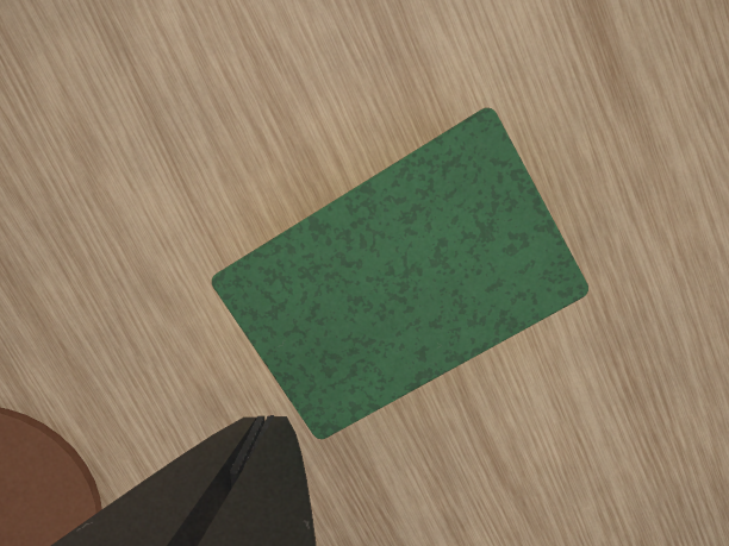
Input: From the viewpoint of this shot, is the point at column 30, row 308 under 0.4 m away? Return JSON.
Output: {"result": true}
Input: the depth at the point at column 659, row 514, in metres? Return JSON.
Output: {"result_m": 0.197}
